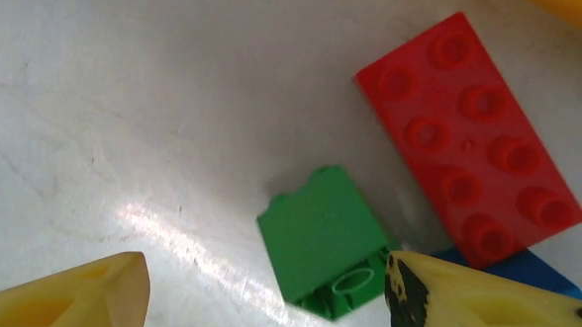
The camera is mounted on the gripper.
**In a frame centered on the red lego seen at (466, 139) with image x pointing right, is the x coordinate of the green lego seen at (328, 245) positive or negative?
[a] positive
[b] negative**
b

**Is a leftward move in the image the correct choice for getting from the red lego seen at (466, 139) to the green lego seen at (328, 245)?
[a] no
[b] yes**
b

